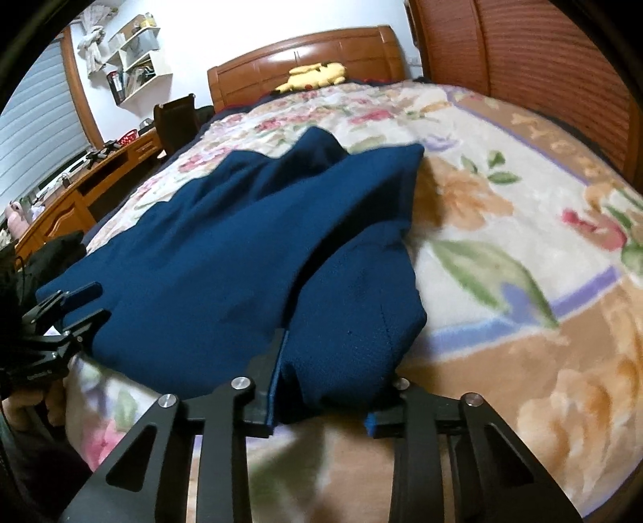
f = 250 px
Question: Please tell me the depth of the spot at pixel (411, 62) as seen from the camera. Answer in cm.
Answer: 133.6 centimeters

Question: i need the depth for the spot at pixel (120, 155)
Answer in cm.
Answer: 120.1 centimeters

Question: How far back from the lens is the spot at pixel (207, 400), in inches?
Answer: 2.7 inches

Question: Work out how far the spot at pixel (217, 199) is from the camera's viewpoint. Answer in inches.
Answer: 10.1 inches

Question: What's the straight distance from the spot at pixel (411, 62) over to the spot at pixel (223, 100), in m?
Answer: 1.474 meters

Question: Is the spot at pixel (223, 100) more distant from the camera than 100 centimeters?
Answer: yes

